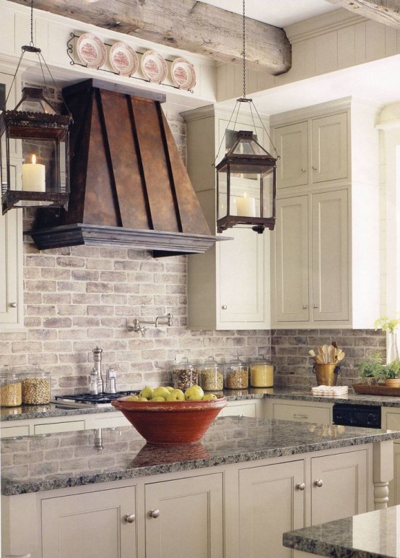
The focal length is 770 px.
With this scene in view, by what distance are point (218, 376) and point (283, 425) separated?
6.90 feet

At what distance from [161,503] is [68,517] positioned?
0.36 metres

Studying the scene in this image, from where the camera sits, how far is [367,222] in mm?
5680

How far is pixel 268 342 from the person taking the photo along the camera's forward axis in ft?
21.2

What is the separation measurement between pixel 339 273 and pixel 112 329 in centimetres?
170

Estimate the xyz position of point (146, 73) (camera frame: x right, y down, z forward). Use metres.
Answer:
(-0.37, -1.41, 5.26)

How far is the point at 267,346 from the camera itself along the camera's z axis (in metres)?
6.43

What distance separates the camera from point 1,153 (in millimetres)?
3463

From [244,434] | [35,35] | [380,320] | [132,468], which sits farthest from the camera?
[380,320]

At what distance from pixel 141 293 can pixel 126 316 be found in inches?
8.9

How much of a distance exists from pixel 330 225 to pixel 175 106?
148 centimetres

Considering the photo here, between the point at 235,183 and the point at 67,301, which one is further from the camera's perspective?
the point at 67,301

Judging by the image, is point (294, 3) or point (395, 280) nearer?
point (294, 3)

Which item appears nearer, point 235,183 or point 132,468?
point 132,468

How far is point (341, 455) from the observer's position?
3256mm

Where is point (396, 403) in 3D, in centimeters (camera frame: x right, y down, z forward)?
(122, 78, 478)

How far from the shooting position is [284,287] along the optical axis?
6008mm

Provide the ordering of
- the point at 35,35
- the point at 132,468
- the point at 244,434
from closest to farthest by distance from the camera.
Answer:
the point at 132,468 → the point at 244,434 → the point at 35,35

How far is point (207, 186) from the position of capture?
19.2 ft

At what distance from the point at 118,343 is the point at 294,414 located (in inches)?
52.6

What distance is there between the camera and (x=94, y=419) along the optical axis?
457cm

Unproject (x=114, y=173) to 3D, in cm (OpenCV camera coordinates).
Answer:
(-56, -69, 498)

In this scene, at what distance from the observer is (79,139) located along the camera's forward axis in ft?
16.5
